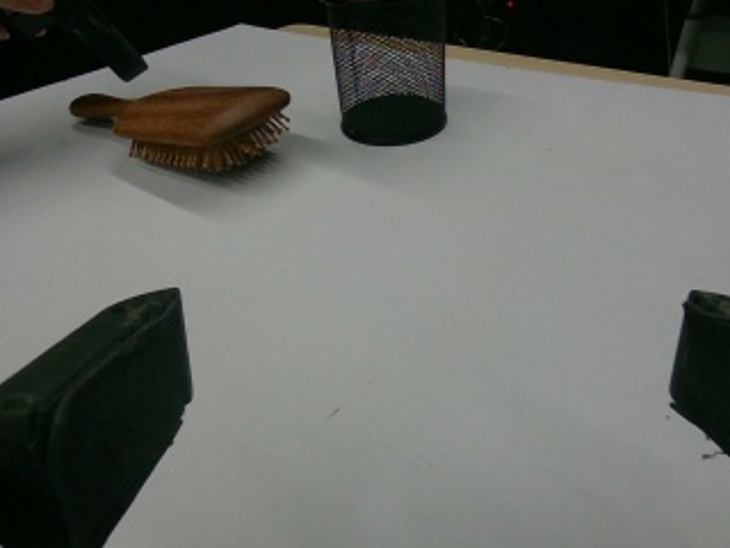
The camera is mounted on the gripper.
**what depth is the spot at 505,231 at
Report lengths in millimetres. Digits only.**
271

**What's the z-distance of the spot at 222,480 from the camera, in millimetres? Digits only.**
178

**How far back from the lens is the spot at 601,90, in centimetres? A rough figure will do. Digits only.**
40

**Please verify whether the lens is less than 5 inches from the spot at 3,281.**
no

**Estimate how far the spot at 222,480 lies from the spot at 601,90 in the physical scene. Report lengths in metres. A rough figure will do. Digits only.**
0.40

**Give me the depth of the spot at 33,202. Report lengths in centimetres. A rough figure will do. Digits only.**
35

